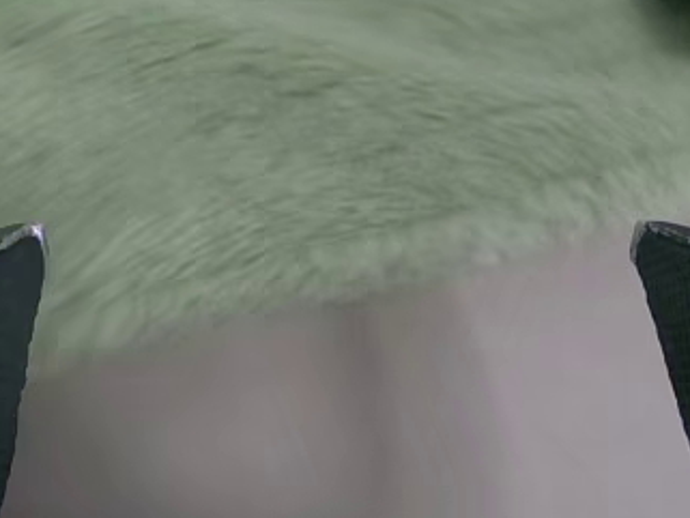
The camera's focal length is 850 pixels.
farther from viewpoint the surface at (13,295) vs the surface at (127,166):
The surface at (127,166).
farther from viewpoint the surface at (22,252) vs the surface at (538,196):
The surface at (538,196).
the surface at (600,52) range from camera:
0.169 m.
camera-to-surface at (263,433) distance:
0.119 m.
camera range to the surface at (93,63):
0.123 m.
est. distance the surface at (127,166) to the surface at (538,196):
0.064 m.
